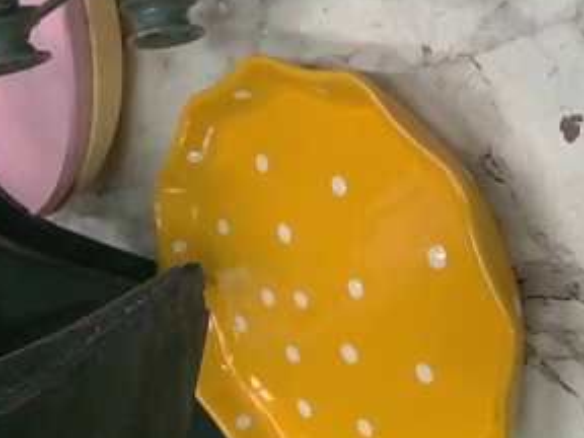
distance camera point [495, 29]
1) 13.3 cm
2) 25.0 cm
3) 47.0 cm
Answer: 2
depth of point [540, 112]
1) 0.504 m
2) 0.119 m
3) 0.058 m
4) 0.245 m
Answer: 4
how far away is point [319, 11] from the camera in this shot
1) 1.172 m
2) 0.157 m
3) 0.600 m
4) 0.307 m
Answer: 4
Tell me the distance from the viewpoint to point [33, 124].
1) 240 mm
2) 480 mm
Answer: 2
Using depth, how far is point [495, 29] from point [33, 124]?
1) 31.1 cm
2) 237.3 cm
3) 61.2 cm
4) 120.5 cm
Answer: 1
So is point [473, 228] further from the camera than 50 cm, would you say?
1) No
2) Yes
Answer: 1
